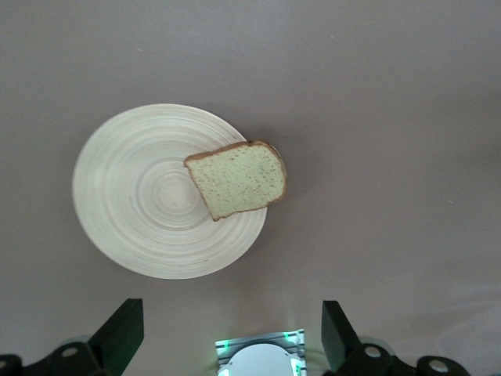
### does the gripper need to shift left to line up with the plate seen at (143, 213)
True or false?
true

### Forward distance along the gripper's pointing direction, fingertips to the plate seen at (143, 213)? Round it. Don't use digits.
fourteen inches

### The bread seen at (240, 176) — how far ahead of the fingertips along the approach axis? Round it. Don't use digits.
twelve inches

